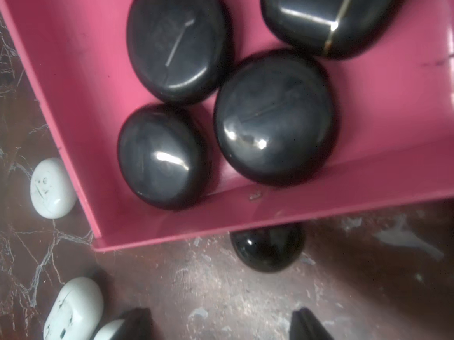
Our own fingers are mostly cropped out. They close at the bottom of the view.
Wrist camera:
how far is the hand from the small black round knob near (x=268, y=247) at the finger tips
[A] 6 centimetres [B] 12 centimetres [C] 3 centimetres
[C] 3 centimetres
